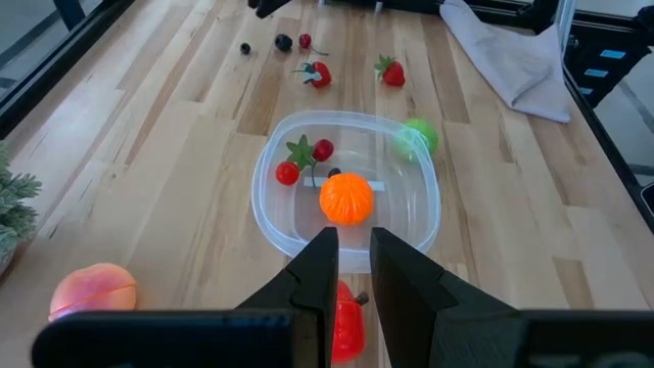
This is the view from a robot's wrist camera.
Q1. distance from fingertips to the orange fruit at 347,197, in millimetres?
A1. Roughly 203 millimetres

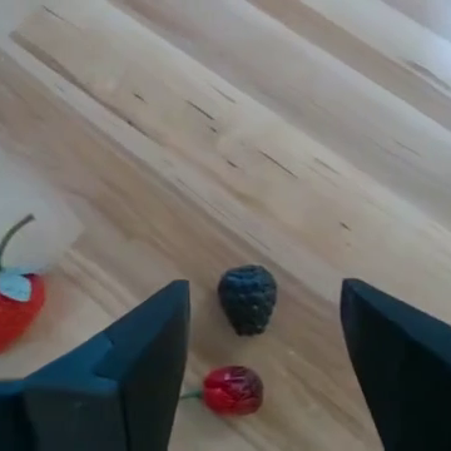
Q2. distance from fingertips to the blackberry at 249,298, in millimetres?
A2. Roughly 46 millimetres

